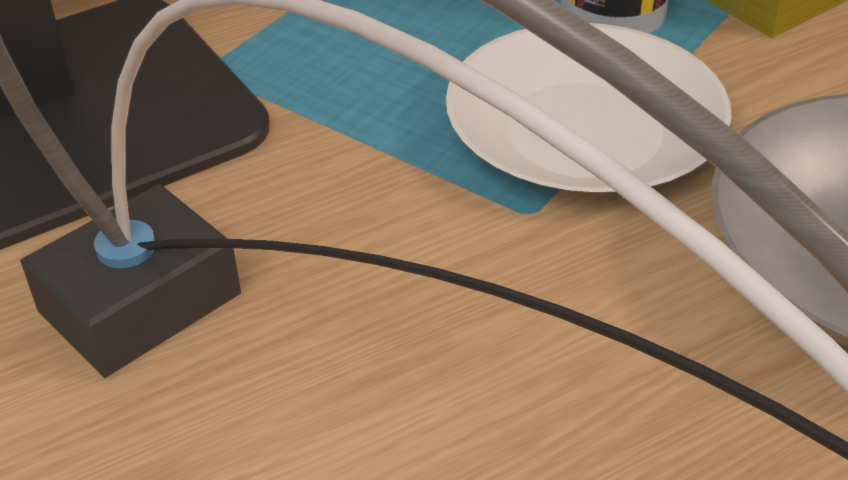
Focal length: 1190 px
Q1. Compute the depth of the spot at (809, 289) in camera coordinates.
A1. I'd estimate 0.546 meters.

Q2. Range to the spot at (191, 166)?
A2. About 0.612 meters.

Q3. The spot at (58, 5) is how far from the spot at (809, 289)?
A3. approx 0.479 meters

Q4. What depth does the camera see the spot at (209, 213) at?
A4. The camera is 0.596 meters from the spot at (209, 213).

Q5. I need to know: is the spot at (58, 5) over 0.42 meters from the camera?
A5. Yes

Q6. Is the spot at (840, 417) nearer to the camera than the spot at (365, 29), or the other way round?
A6. The spot at (365, 29) is closest.

Q7. distance camera the spot at (189, 316)
A7. About 0.535 meters from the camera.

